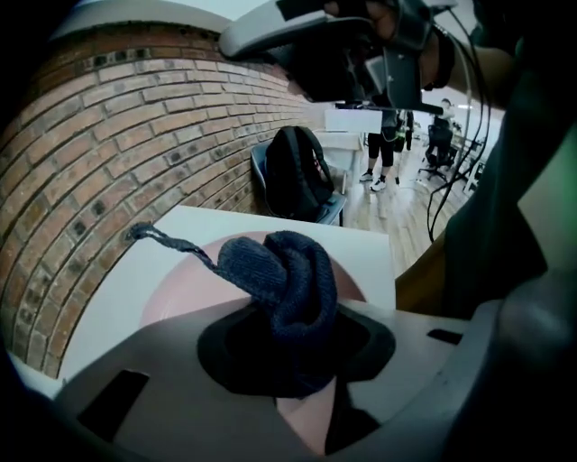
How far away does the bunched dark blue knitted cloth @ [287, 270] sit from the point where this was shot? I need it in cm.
The camera is 8.8 centimetres from the bunched dark blue knitted cloth @ [287, 270].
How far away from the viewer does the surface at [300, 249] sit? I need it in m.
Close to 0.096 metres.
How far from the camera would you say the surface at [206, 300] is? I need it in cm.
14.8 centimetres or so.
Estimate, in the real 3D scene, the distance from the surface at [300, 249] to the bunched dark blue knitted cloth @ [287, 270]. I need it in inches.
Roughly 0.7 inches in a straight line.
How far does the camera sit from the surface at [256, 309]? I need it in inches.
Approximately 3.2 inches.
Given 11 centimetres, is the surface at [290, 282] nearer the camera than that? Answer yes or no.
yes
